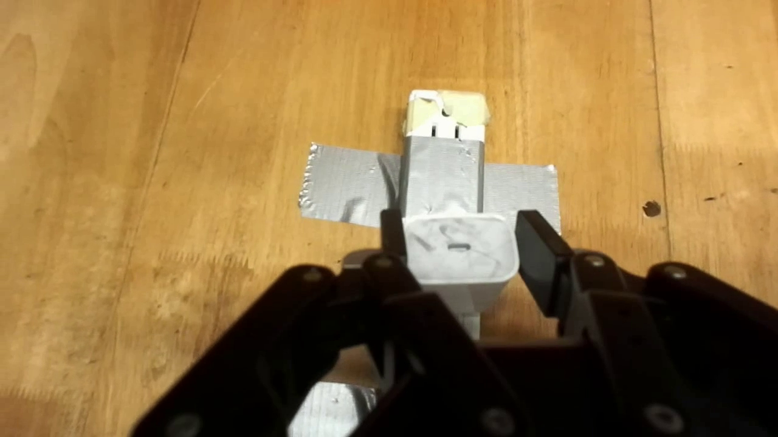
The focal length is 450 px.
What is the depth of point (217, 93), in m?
0.29
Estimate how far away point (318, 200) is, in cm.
26.7
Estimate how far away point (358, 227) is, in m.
0.26
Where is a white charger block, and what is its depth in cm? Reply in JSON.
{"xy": [463, 252], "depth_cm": 16.1}
